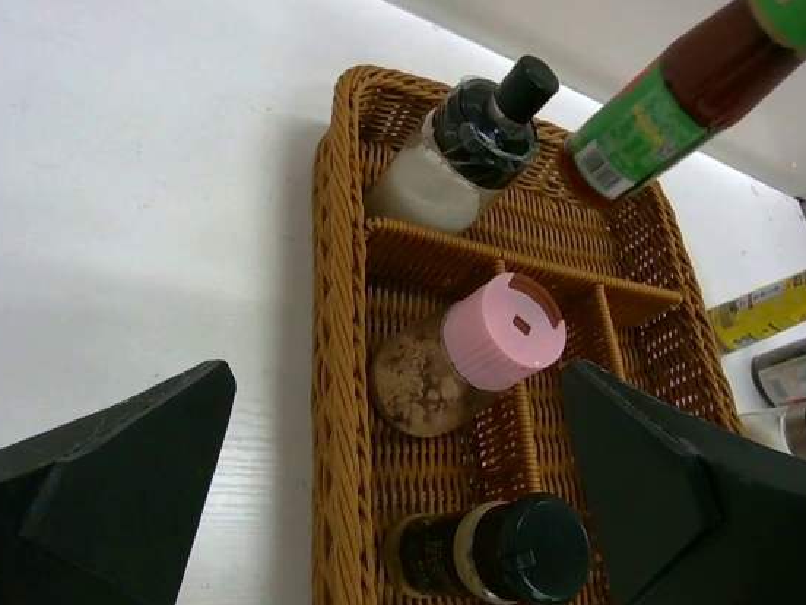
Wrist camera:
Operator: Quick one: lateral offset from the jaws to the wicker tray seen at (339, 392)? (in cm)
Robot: Left: 2.9 centimeters.
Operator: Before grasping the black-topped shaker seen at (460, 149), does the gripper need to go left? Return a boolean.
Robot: False
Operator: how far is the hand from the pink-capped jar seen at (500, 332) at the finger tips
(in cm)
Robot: 10.5 centimeters.
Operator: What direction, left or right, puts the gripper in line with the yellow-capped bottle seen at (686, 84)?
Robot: Right.
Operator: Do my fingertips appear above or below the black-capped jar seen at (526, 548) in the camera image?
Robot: Above.
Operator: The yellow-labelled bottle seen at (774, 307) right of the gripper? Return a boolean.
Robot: True
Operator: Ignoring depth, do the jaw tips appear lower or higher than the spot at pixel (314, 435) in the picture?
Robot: Higher.
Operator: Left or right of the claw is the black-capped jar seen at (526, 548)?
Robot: Right.
